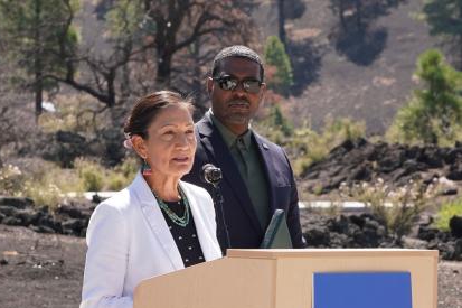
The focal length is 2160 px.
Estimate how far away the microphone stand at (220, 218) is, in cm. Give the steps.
Opposite edges: (213, 184), (225, 254)
Real span across the view ≈ 26.9 cm
Span in pixels = √((225 - 213)² + (254 - 184)²) = 71 px
Distance from the camera = focal length · real span / span in pixels = 2160 · 26.9 / 71 = 818.4 cm
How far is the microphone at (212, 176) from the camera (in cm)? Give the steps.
Opposite edges: (213, 164), (213, 187)
Real span across the view ≈ 7.9 cm
Span in pixels = 187 - 164 = 23 px
Distance from the camera = focal length · real span / span in pixels = 2160 · 7.9 / 23 = 741.9 cm
